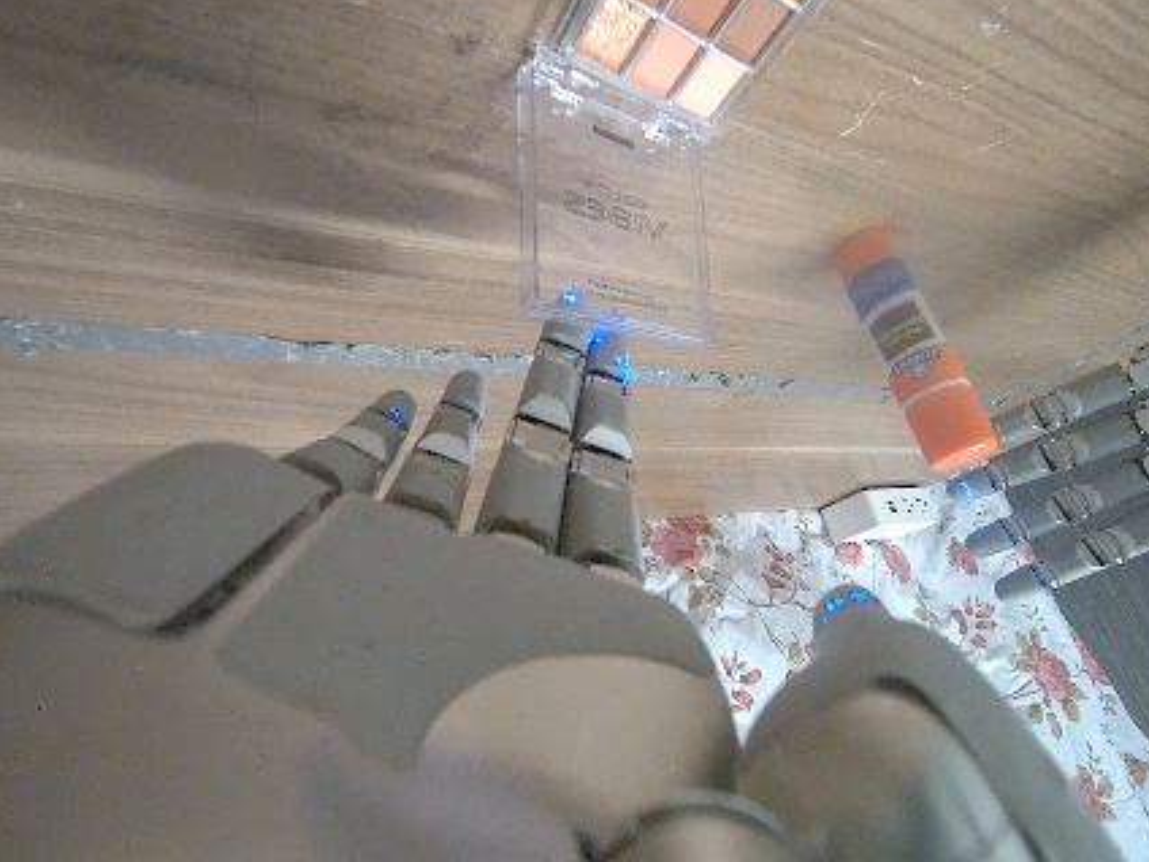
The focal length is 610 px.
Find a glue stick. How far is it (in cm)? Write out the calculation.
Location: (925, 372)
Edge pixels: (854, 234), (969, 465)
Size in the image = √((969 − 854)² + (465 − 234)²) = 258 px
Real size ≈ 10.7 cm
Distance = focal length × real size ÷ size in the image = 610 × 10.7 ÷ 258 = 25.3 cm
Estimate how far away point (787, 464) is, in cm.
58.5
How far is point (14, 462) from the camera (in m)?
0.294
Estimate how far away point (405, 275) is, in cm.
24.1
